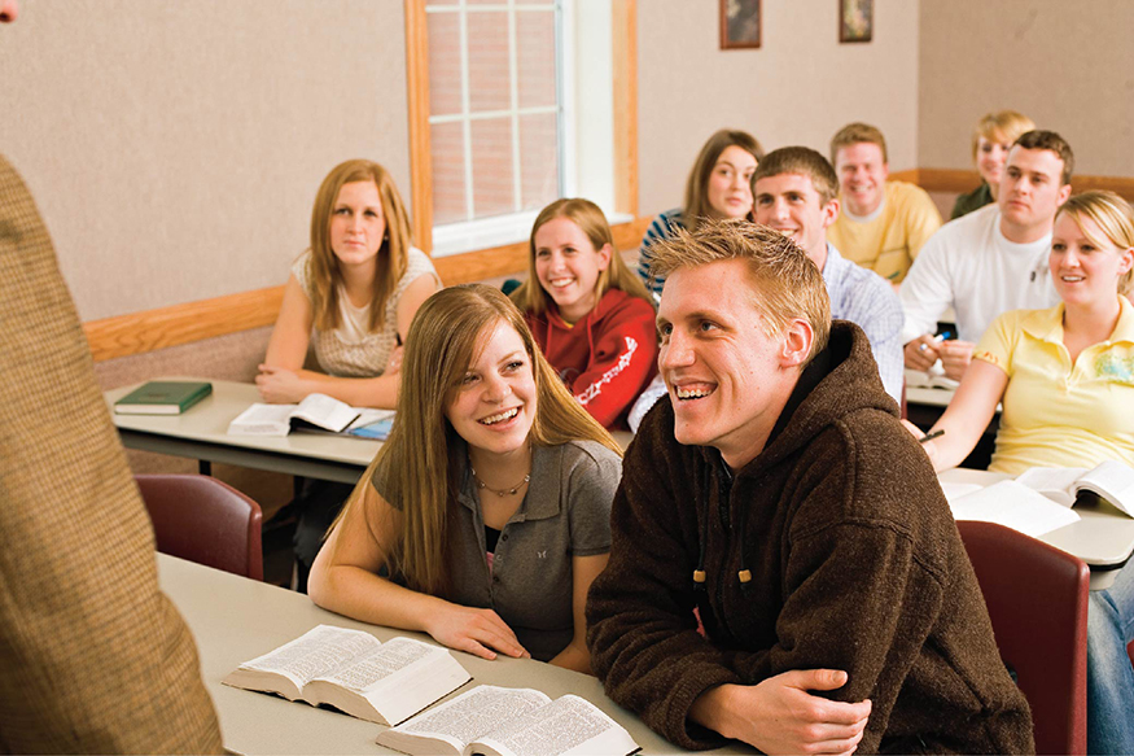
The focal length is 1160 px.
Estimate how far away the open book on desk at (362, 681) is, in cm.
172.2
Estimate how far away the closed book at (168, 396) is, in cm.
338.5
